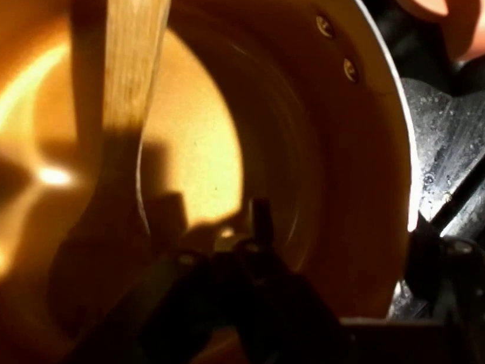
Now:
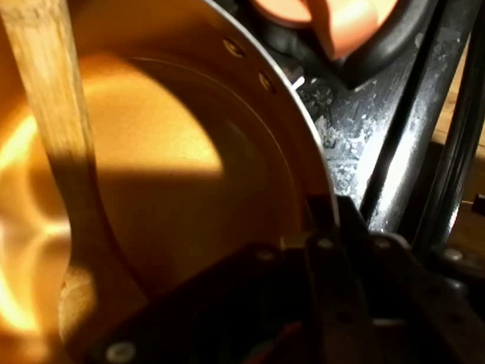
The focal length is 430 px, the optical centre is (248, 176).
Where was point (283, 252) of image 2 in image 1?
on the gripper
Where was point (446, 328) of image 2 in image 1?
on the gripper
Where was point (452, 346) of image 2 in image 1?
on the gripper
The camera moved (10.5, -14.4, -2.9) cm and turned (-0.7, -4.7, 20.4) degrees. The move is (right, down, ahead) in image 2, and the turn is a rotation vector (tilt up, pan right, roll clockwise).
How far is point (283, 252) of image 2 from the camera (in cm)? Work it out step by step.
Same point in image 1: it moves with the camera, so can't triangulate
Depth by eye ≈ 12.9 cm
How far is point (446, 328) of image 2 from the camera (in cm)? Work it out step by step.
Same point in image 1: it moves with the camera, so can't triangulate
Depth by eye ≈ 8.5 cm
